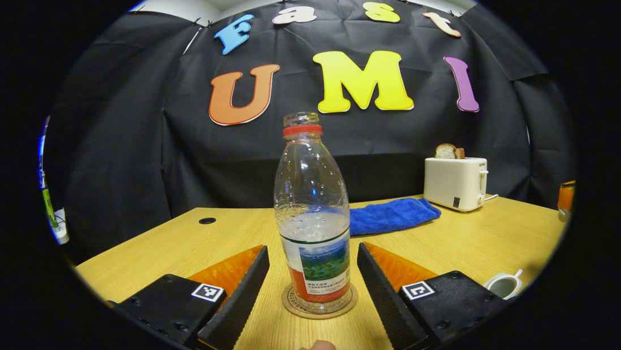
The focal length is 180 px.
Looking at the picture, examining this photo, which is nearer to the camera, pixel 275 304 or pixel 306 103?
pixel 275 304

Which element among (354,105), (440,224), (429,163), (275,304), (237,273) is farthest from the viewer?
(354,105)

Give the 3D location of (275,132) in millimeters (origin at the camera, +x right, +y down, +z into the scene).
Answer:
(-112, -152, 544)

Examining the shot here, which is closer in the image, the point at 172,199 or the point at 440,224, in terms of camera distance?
the point at 440,224

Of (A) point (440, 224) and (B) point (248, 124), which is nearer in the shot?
(A) point (440, 224)

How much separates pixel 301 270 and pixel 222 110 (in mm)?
645

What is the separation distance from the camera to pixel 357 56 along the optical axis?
1.646ft

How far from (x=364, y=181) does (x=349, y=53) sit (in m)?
0.529

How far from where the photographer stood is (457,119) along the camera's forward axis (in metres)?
0.468

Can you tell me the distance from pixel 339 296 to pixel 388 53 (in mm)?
792

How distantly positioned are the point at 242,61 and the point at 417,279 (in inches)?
33.82

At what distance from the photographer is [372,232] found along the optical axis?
0.324 metres

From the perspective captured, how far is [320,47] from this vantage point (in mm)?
520

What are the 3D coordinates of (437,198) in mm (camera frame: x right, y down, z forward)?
(367, 78, 419)

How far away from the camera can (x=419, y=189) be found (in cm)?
54.1

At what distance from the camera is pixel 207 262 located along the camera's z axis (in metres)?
0.228

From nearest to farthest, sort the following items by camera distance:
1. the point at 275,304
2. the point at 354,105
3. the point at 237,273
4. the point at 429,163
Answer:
the point at 237,273 → the point at 275,304 → the point at 429,163 → the point at 354,105

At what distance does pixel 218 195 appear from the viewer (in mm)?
593

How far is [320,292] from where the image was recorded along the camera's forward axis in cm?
12.2

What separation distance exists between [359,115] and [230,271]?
1.795ft

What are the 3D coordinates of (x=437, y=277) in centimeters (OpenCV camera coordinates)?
(7.1, 6.7, 6.6)

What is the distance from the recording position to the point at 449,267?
164mm

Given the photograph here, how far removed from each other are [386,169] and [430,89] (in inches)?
15.60
